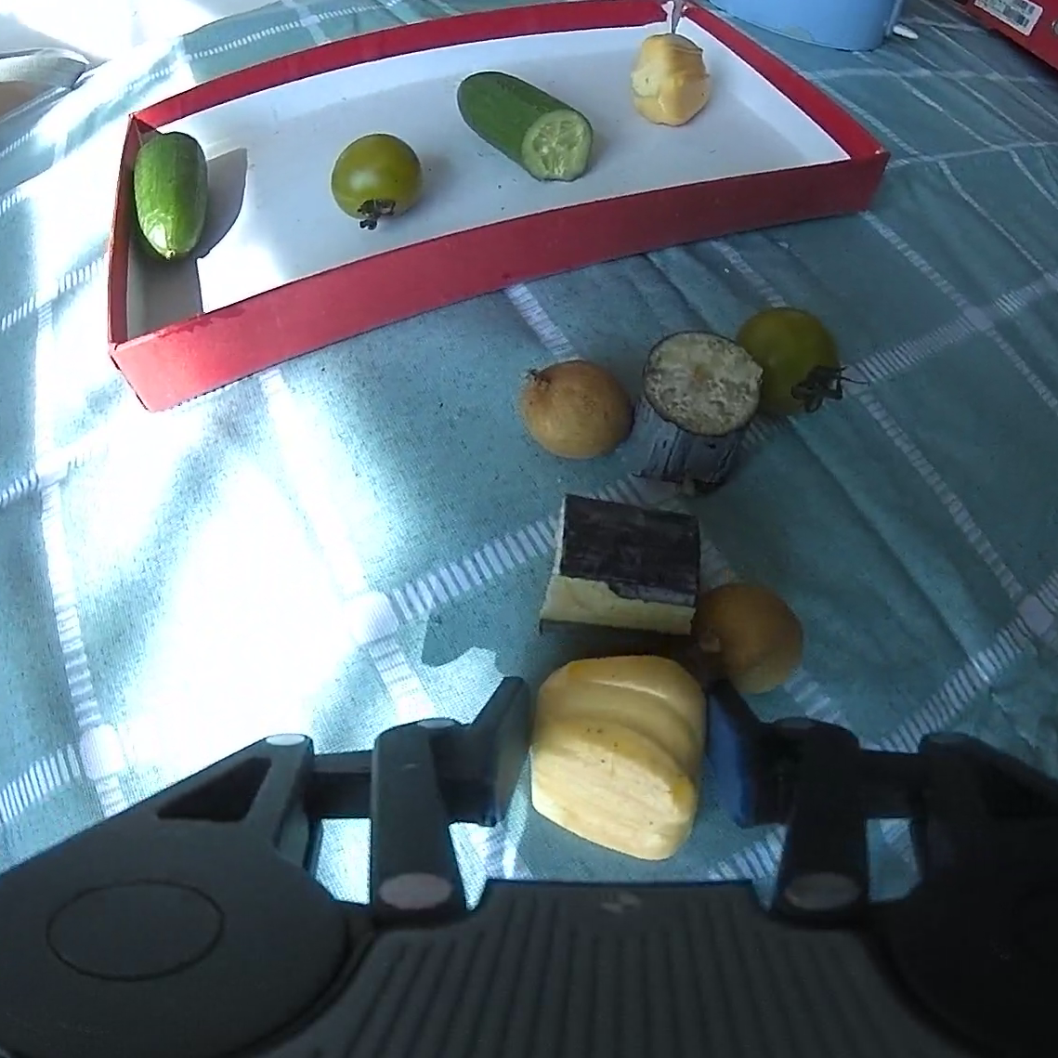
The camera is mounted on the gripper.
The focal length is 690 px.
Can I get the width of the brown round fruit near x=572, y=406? 3.0 cm
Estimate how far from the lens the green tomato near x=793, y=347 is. 20.0 cm
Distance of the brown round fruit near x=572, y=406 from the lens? 18.7 cm
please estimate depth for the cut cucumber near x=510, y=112 24.3 cm
